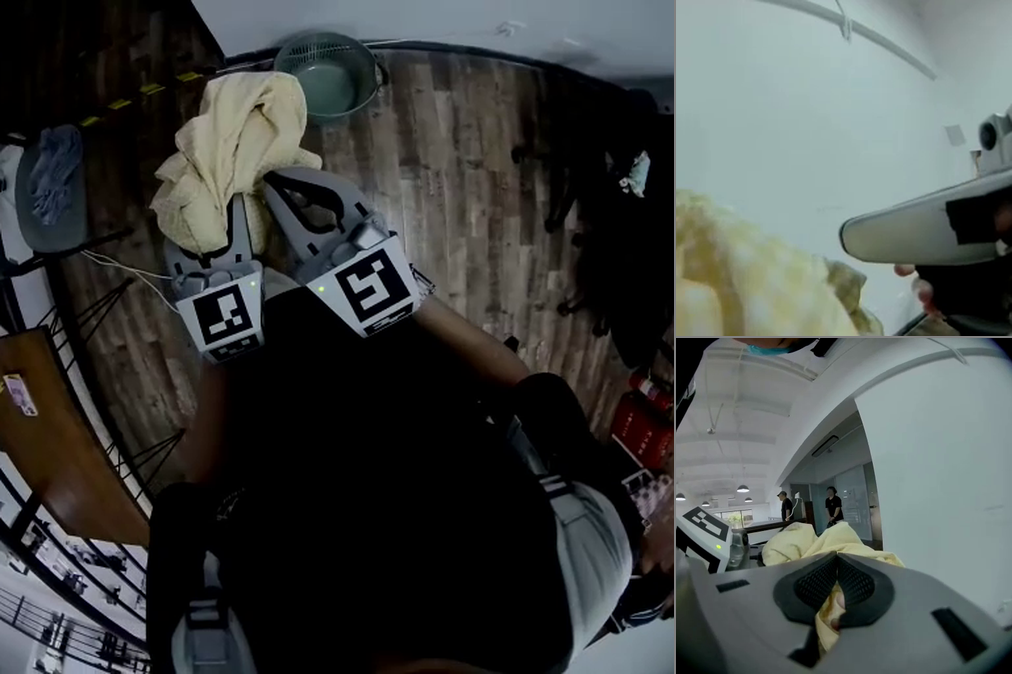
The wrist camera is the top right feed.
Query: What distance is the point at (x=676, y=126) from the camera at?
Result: That's 49.3 centimetres.
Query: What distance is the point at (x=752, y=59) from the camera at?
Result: That's 74.6 centimetres.
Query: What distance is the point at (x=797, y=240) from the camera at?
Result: That's 72.3 centimetres.
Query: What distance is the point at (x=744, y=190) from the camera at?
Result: That's 61.1 centimetres.
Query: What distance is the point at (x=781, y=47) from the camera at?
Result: That's 86.0 centimetres.
